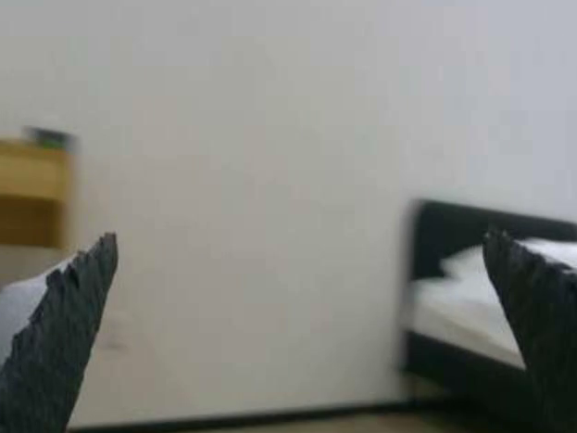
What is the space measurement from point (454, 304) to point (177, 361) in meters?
1.196

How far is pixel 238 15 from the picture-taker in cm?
188.2

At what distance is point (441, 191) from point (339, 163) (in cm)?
62.6

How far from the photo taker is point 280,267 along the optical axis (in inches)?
78.05

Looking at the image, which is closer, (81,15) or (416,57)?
(81,15)

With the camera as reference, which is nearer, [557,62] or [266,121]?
[266,121]

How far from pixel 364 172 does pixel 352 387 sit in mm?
772

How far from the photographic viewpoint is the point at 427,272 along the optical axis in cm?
229.8

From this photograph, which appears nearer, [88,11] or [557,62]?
[88,11]

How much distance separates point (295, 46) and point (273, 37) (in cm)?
10.8

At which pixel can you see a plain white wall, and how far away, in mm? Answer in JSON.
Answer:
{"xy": [266, 103], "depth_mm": 1950}

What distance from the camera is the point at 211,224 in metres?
1.843

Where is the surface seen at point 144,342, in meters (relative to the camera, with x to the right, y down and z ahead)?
(-0.562, 0.369, 1.719)

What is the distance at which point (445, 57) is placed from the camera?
2385 millimetres

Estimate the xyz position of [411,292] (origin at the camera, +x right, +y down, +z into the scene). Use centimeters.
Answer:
(61.6, 28.8, 228.2)

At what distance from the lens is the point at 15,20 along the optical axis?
5.002 feet

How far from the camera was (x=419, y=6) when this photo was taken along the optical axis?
2303 millimetres

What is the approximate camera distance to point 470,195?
247.9 centimetres
